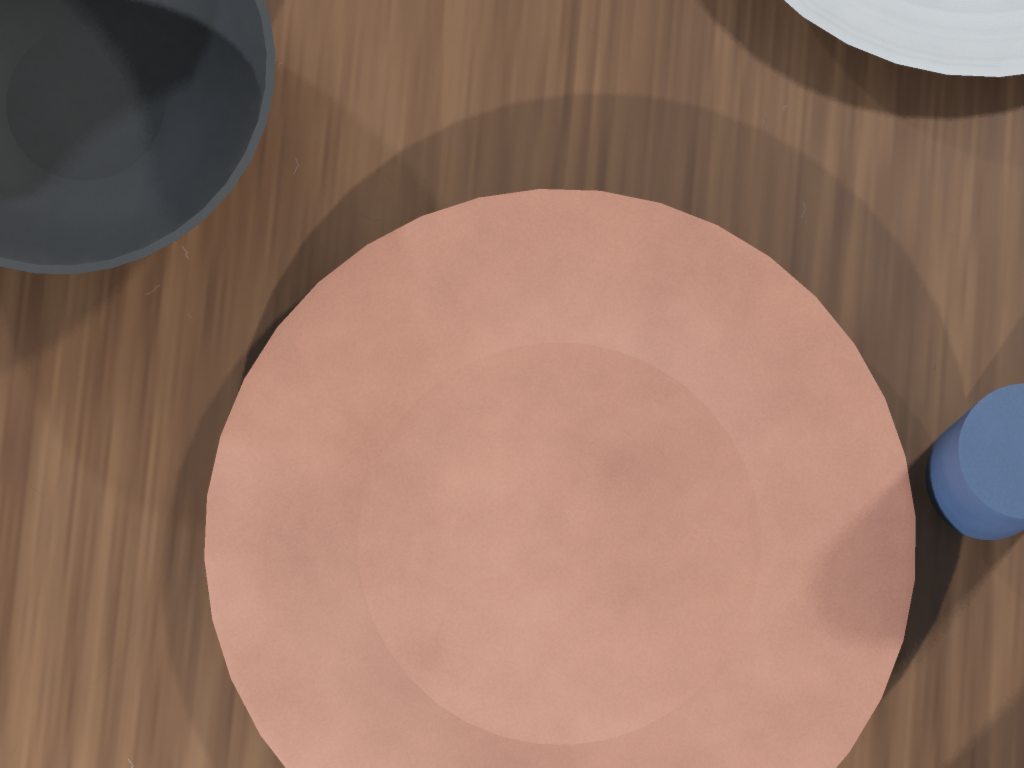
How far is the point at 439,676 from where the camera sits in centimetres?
101.0

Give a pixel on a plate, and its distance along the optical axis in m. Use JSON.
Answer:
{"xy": [560, 503], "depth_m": 1.018}

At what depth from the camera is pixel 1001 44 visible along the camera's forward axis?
102.7cm

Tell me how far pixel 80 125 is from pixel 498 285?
0.160m

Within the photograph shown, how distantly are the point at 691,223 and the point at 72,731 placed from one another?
10.94 inches

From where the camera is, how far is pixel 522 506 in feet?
3.341

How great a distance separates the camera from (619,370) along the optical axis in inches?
40.36

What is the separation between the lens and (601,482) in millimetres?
1019

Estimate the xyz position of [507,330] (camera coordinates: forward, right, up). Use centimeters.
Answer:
(102.5, -0.2, 1.9)

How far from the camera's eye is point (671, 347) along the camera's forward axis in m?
1.023

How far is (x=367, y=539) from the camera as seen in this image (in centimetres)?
101.7

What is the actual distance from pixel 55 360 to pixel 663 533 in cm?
22.2

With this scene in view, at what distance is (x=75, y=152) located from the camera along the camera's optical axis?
1.036 meters

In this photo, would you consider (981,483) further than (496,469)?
No

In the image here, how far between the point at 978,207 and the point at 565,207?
0.486 ft

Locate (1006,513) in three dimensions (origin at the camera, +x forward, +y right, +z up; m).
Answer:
(0.945, 0.160, -0.042)
